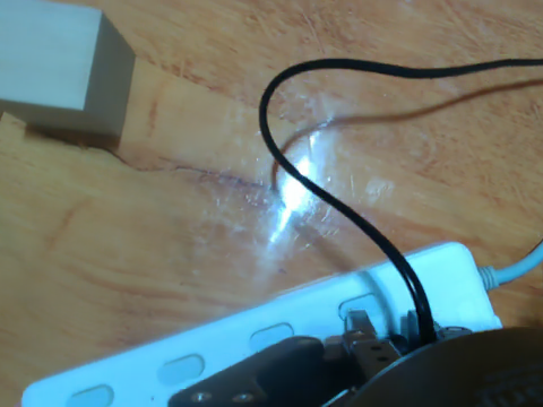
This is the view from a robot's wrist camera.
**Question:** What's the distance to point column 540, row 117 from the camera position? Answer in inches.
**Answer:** around 10.7 in

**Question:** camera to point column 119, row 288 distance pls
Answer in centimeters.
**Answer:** around 27.4 cm

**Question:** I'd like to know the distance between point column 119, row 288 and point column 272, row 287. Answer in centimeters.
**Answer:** around 8.0 cm

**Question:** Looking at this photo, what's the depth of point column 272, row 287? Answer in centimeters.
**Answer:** around 26.9 cm

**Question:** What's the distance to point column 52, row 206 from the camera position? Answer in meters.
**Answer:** around 0.281 m

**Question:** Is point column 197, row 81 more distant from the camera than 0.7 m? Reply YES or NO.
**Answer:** NO

